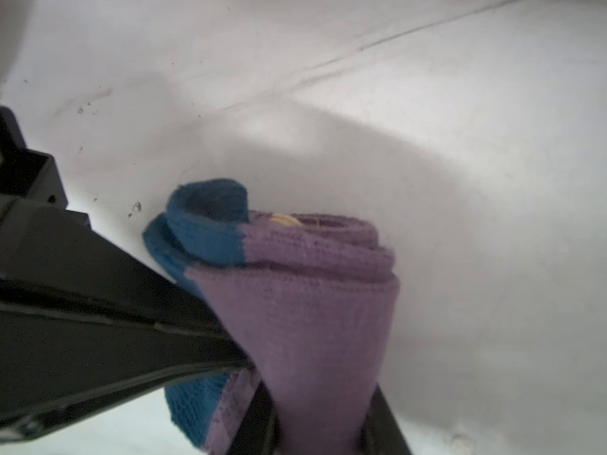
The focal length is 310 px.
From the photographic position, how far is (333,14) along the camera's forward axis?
0.104m

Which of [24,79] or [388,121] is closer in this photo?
[388,121]

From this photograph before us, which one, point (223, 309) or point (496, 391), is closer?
point (223, 309)

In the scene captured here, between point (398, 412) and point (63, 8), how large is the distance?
232 millimetres

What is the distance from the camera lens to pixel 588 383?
0.295ft

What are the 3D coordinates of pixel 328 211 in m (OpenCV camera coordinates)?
(0.009, -0.006, 0.113)

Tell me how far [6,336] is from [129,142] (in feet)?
0.329

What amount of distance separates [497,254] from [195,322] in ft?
0.307

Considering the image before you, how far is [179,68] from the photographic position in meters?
0.131

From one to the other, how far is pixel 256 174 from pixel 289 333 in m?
0.069

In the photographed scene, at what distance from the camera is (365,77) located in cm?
10.3

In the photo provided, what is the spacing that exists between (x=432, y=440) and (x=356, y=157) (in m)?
0.095

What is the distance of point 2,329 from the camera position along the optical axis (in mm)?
67

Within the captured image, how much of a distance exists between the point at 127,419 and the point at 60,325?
12.0cm

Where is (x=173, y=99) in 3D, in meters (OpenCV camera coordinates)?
(-0.057, -0.053, 0.134)

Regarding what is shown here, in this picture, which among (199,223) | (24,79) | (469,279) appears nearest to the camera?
(199,223)

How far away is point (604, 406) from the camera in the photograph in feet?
0.293

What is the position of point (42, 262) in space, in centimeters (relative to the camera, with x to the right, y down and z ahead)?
(-6.1, 0.7, 7.5)

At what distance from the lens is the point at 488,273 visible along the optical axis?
9.6 cm

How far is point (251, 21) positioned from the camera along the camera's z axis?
4.58 inches

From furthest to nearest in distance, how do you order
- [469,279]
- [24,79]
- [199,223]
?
[24,79] > [469,279] > [199,223]

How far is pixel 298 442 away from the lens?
0.242 ft

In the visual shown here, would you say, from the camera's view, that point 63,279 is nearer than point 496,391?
Yes
